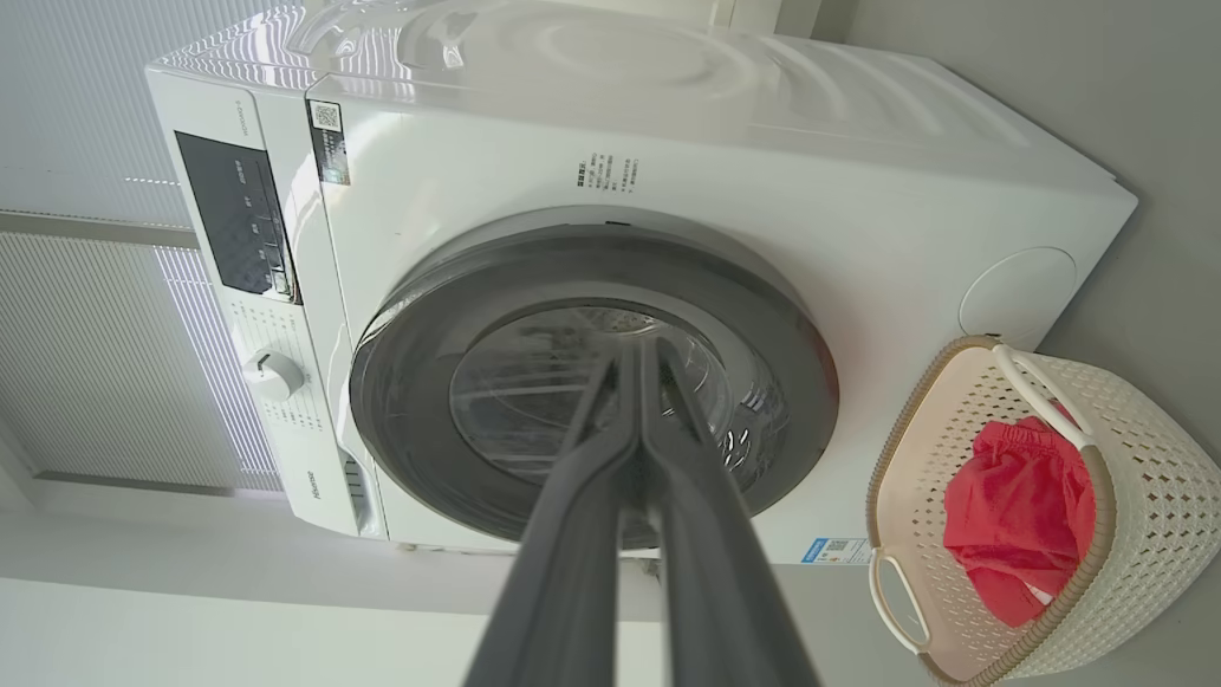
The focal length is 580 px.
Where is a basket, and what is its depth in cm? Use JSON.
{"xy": [1166, 507], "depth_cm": 37.8}
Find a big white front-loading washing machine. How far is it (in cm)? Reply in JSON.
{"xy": [508, 180], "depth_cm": 47.8}
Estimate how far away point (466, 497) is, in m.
0.690
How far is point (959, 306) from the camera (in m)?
0.552
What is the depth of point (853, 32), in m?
1.139
